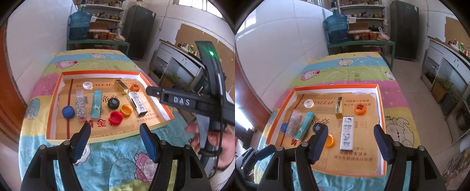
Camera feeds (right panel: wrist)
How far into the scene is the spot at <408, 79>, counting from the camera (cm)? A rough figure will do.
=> about 117 cm
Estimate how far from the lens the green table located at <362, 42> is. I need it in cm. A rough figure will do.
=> about 86 cm
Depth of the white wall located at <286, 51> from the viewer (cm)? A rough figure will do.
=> about 33 cm
